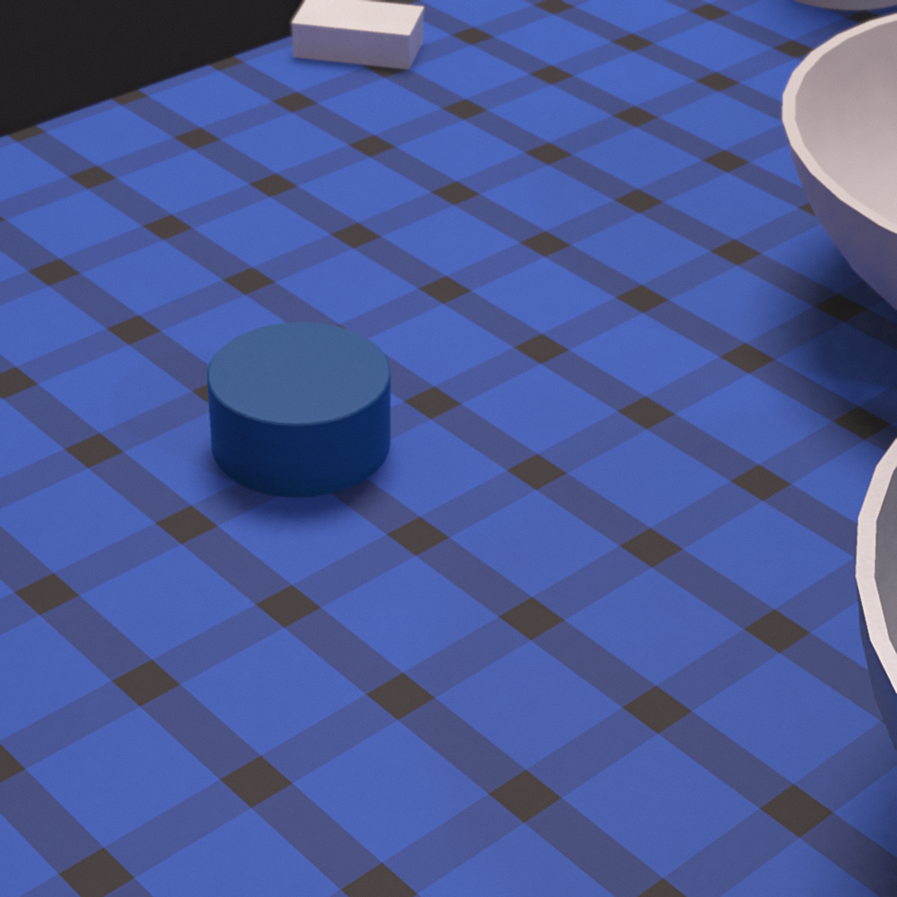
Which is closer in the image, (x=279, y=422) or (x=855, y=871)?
(x=855, y=871)

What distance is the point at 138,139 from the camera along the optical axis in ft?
1.93

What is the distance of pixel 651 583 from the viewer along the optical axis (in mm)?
433

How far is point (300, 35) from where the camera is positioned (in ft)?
2.06

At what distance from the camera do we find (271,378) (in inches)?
17.98

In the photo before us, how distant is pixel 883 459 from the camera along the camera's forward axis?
36.8 centimetres

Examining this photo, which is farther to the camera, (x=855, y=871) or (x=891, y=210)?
(x=891, y=210)

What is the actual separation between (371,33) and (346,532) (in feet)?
0.75

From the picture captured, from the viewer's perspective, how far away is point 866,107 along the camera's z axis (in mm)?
544

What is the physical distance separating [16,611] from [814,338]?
20.8 cm

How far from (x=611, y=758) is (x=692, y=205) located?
215 mm

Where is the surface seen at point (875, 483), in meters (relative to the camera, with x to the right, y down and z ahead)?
(0.075, 0.006, 0.362)

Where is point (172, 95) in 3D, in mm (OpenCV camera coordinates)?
(-82, -105, 611)

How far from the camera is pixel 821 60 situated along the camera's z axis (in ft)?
1.73

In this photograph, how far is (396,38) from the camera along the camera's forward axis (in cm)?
62.2

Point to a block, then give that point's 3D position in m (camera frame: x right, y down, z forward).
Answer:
(358, 32), at (-0.027, -0.126, 0.624)

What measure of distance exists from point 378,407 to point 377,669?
6.8cm

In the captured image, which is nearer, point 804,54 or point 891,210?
point 891,210
